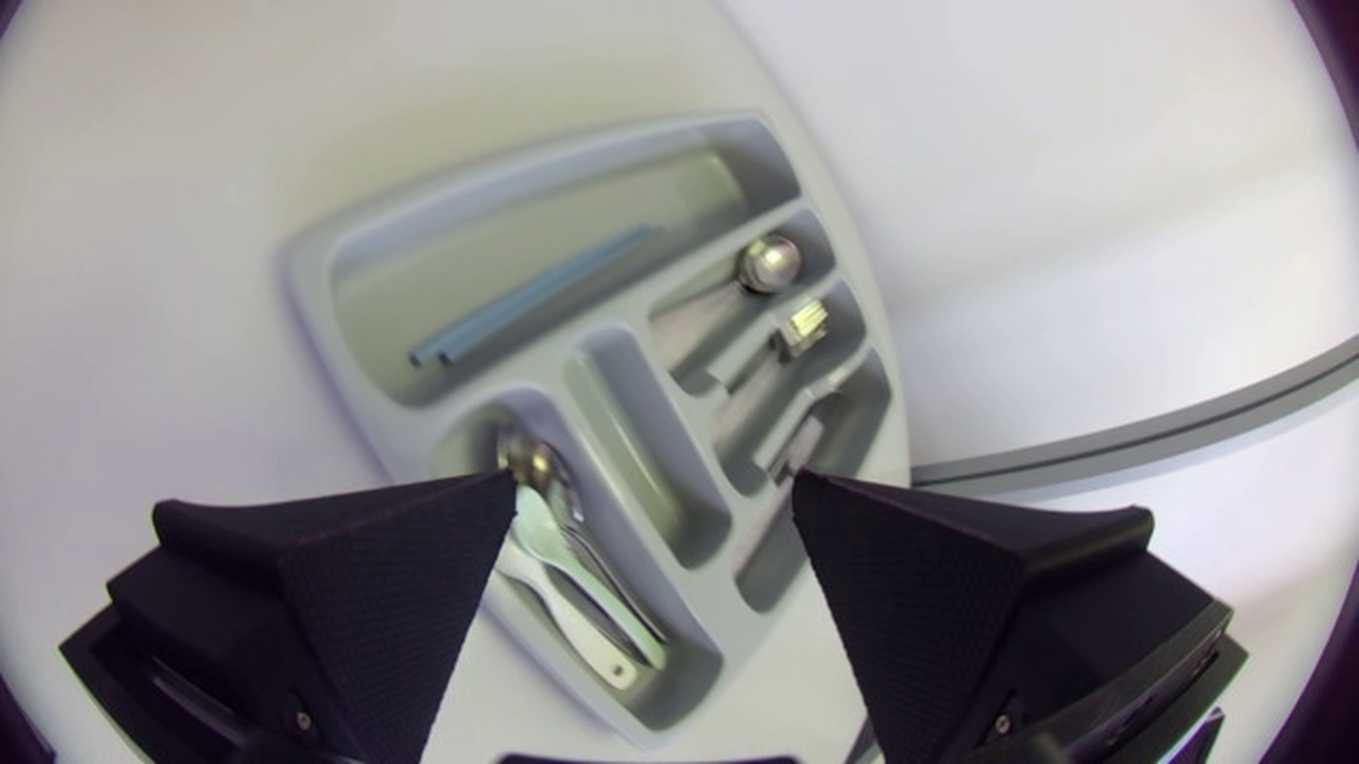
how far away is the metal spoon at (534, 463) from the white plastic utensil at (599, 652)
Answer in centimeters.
I get 10.4 cm.
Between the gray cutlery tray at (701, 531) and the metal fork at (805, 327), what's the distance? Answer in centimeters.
The distance is about 20.5 cm.
